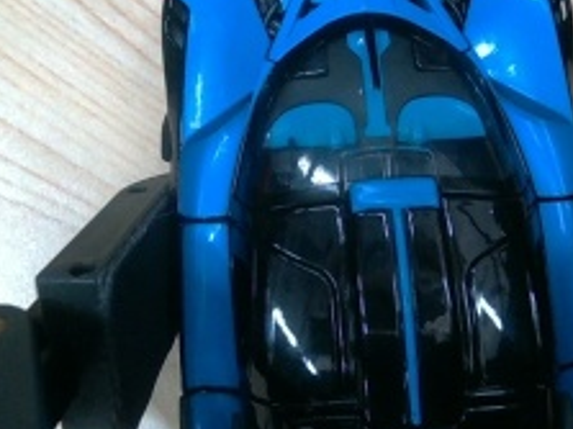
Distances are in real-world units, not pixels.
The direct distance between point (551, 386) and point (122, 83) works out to 9 centimetres.
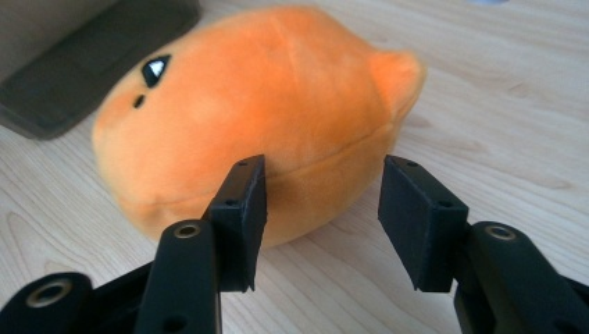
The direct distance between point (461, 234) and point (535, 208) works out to 14 centimetres.
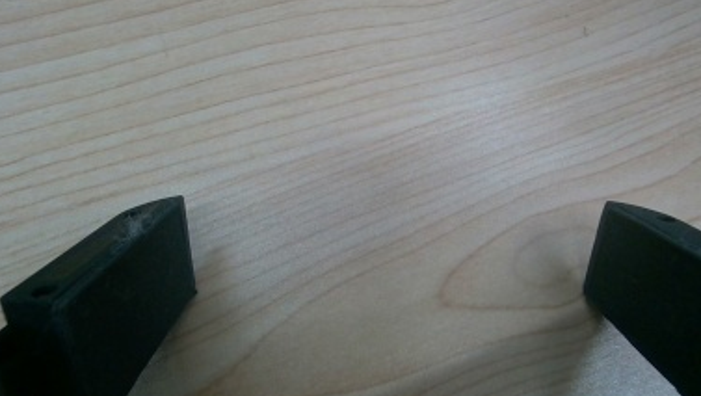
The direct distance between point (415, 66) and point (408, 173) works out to 4 centimetres.
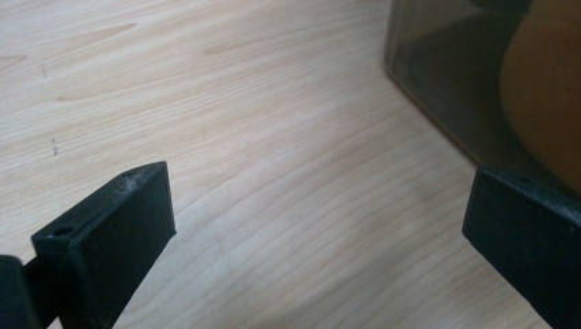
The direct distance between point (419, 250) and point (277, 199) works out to 7 centimetres.
